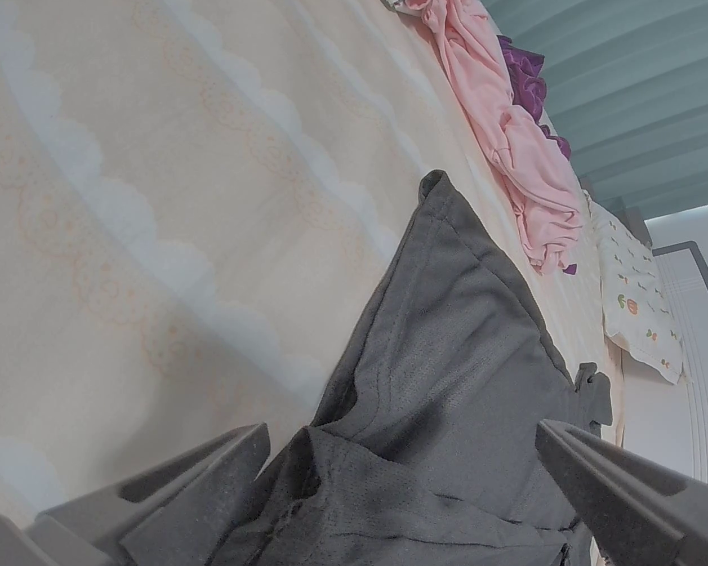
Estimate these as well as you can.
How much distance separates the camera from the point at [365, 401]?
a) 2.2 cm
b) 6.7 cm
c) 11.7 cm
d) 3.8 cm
c) 11.7 cm
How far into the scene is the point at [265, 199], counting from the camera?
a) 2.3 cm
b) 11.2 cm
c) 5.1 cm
b) 11.2 cm
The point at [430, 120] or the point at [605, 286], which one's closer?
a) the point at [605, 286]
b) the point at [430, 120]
b) the point at [430, 120]
